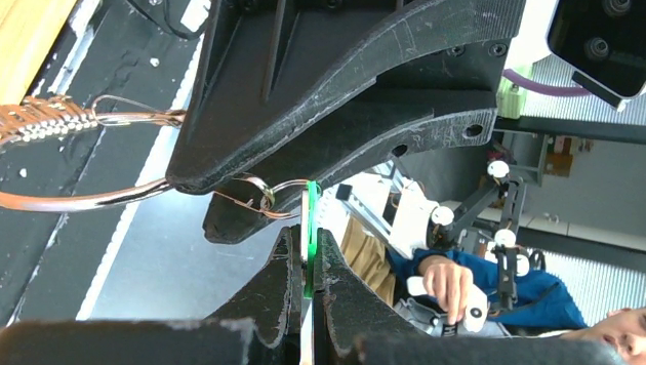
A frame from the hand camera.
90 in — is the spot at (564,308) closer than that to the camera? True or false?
True
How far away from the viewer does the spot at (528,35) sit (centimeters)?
17.7 cm
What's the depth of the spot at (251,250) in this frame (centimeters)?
58.9 cm
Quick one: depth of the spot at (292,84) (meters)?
0.134 m
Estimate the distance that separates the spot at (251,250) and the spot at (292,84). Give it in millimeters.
478 mm
